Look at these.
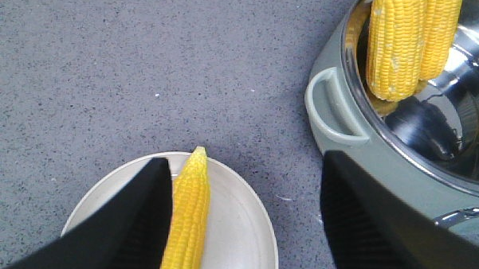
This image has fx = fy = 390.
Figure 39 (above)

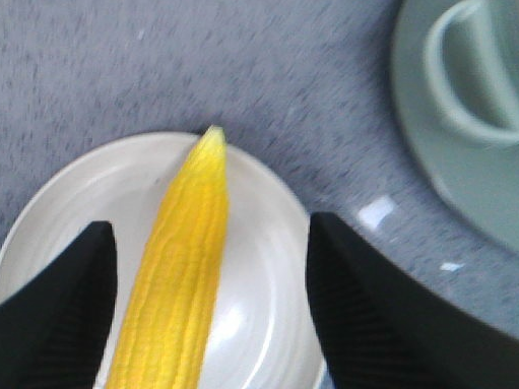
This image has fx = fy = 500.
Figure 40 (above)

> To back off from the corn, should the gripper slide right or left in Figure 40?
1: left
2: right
2
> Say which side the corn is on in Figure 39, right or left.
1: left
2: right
2
